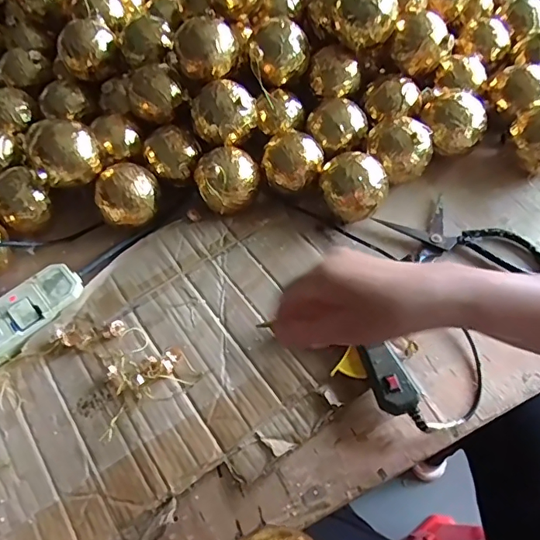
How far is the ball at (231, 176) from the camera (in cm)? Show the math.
Edge pixels: (226, 146), (226, 214)
Actual size: about 7.7 cm
Size in pixels = 214 - 146 = 68 px
Focal length: about 490 px
Depth = focal length * actual size / size in pixels = 490 * 7.7 / 68 = 55.5 cm
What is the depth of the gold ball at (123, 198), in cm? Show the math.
Edge pixels: (94, 194), (160, 194)
Actual size: about 7.5 cm
Size in pixels = 160 - 94 = 66 px
Depth = focal length * actual size / size in pixels = 490 * 7.5 / 66 = 55.7 cm
